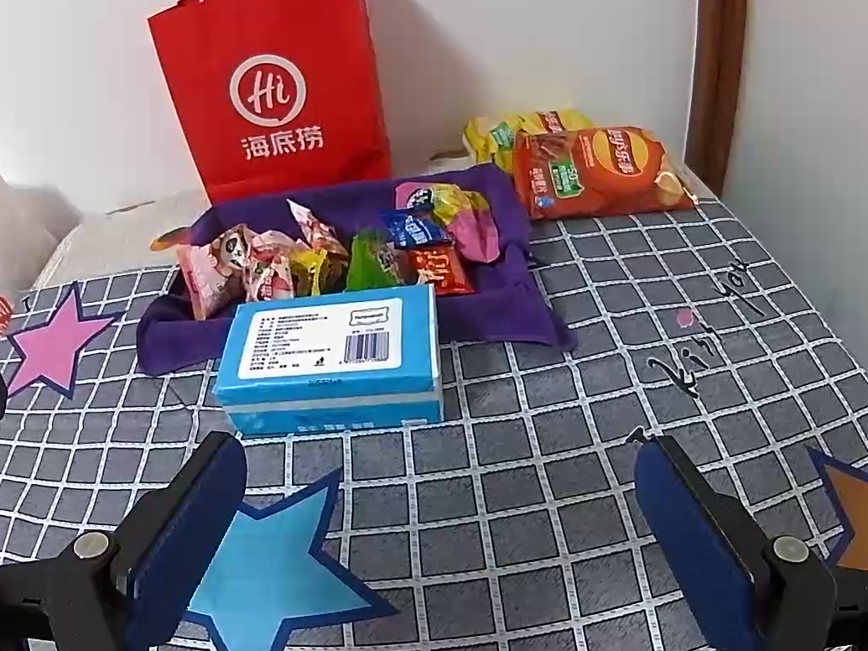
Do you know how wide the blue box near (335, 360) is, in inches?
It measures about 3.9 inches.

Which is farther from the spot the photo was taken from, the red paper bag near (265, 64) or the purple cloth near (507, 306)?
The red paper bag is farther.

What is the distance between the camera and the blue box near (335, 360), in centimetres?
Somewhere near 33.3 centimetres.

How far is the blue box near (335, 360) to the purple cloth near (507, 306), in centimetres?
14.0 centimetres or so.

